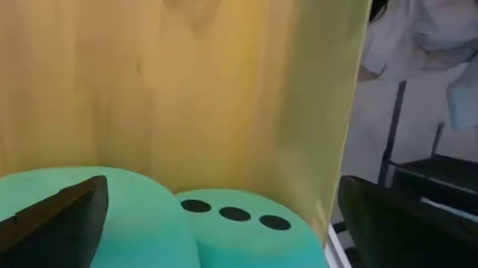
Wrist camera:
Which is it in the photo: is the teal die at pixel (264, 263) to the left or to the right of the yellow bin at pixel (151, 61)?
right

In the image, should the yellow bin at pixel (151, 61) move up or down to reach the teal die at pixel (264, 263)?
down

